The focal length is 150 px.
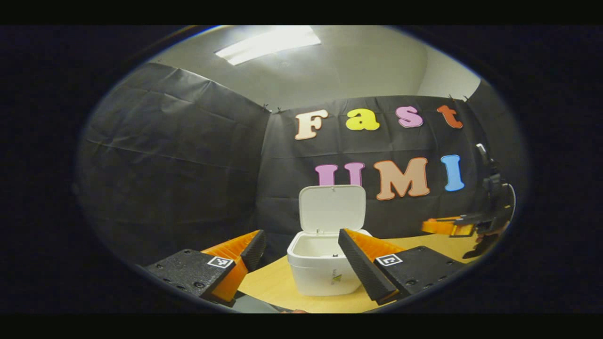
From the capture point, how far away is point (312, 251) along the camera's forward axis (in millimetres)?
408

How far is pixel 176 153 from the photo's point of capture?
611 mm

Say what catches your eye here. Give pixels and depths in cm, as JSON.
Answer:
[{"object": "bin", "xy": [322, 268], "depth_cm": 23.5}]

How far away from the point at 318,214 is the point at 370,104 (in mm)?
1004

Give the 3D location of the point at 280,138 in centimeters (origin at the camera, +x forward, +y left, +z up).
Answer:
(122.1, 17.8, 31.3)

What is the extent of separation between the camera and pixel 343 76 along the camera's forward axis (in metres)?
1.100

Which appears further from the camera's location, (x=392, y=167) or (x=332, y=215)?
(x=392, y=167)

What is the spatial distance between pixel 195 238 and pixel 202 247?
0.085 meters

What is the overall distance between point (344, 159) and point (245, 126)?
0.830 m

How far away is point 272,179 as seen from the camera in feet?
3.699

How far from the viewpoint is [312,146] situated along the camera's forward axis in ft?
3.615

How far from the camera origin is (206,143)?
0.796 metres

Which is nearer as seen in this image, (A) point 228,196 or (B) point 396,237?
(B) point 396,237

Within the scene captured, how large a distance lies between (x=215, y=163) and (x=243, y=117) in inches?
20.61

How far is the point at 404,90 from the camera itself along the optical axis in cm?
82.9

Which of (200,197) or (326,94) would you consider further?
(326,94)

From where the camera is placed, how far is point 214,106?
2.763 feet

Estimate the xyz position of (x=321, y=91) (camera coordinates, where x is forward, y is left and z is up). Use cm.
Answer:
(124.7, -19.1, 88.2)
